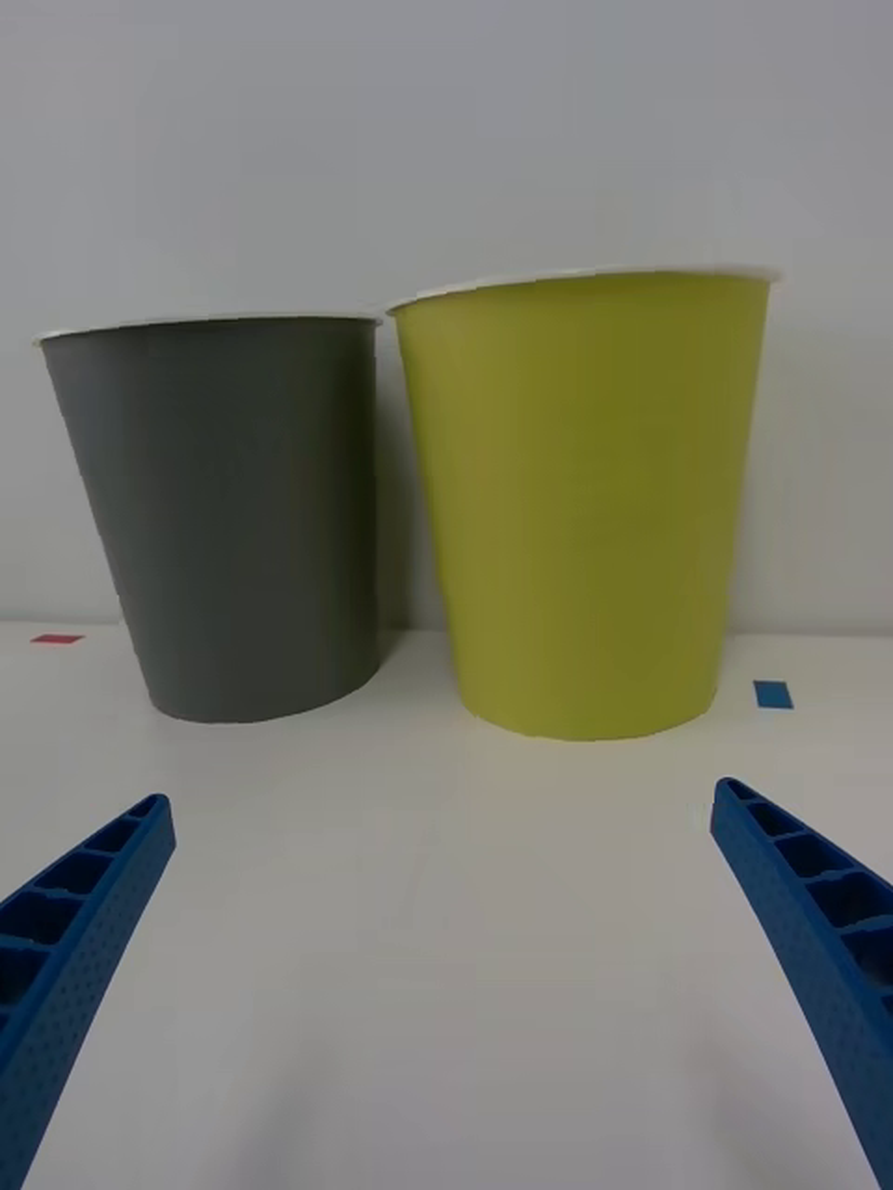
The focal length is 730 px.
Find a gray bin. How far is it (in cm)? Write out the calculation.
Location: (233, 506)
Edge pixels: (207, 321), (209, 720)
Span in pixels = √((209 - 207)² + (720 - 321)²) = 399 px
True span ≈ 22.9 cm
Depth = focal length × true span / span in pixels = 730 × 22.9 / 399 = 41.9 cm
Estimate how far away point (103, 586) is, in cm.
65.1
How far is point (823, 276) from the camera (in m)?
0.442
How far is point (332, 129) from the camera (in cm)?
47.3
